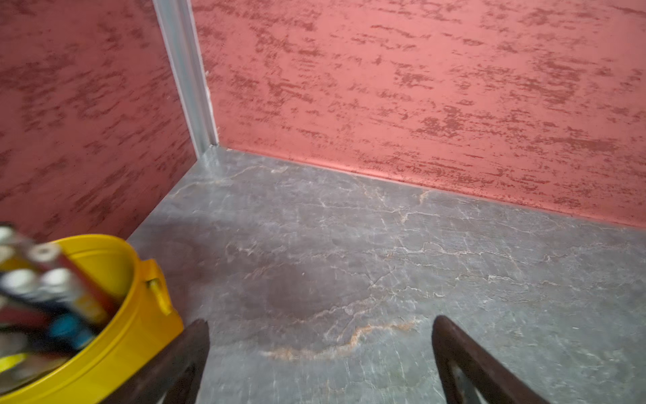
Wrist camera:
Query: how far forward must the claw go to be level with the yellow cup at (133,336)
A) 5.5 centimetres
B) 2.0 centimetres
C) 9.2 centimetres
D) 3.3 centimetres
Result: D) 3.3 centimetres
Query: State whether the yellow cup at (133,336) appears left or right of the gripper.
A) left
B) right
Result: A) left
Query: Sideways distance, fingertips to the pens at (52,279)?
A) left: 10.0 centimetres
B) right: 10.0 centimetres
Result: A) left: 10.0 centimetres
